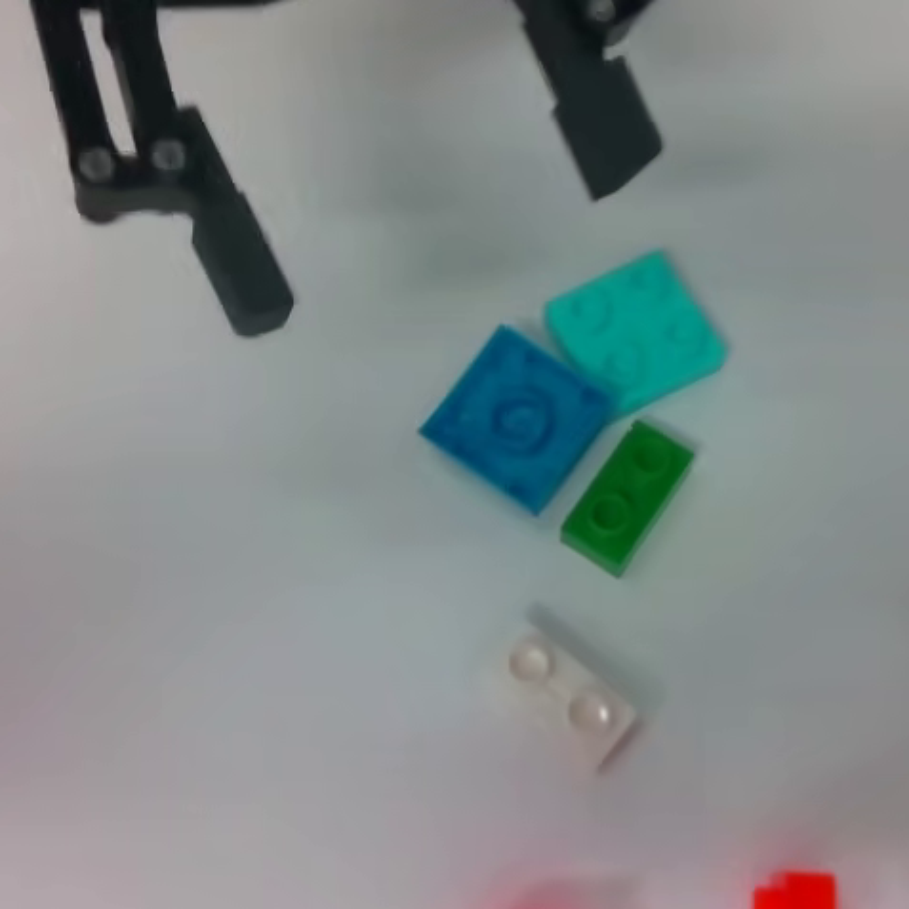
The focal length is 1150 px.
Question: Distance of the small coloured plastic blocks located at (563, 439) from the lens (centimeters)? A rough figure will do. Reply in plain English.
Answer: In camera coordinates, the small coloured plastic blocks located at (563, 439) has a depth of 25 centimeters.

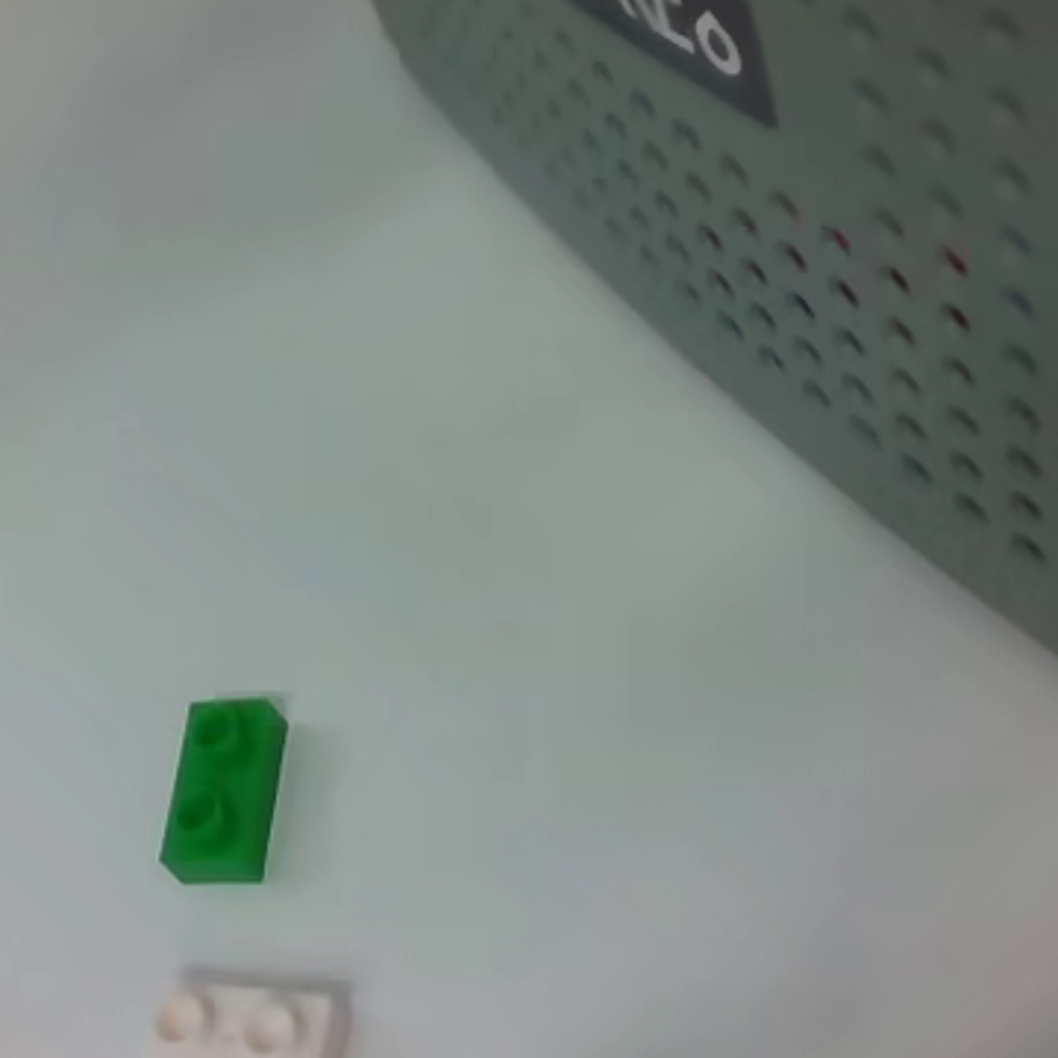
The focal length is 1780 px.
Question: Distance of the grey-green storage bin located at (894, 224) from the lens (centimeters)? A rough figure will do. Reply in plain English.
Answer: In camera coordinates, the grey-green storage bin located at (894, 224) has a depth of 22 centimeters.

